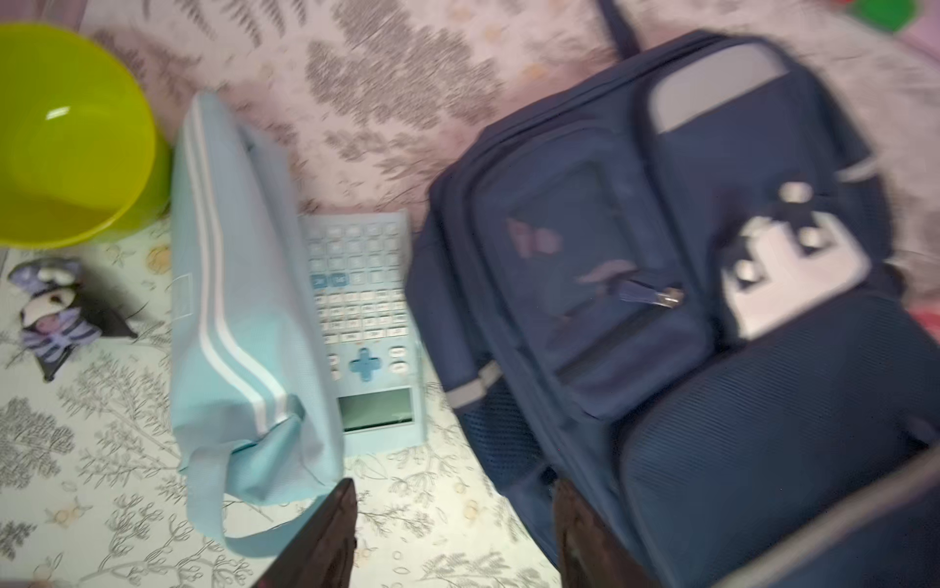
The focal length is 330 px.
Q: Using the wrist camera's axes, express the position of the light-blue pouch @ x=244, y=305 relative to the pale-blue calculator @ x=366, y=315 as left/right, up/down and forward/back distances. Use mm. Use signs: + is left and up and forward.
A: [49, 7, -63]
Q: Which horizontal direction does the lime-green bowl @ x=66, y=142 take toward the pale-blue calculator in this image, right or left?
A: right
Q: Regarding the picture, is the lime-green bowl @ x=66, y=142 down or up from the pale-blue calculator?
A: up
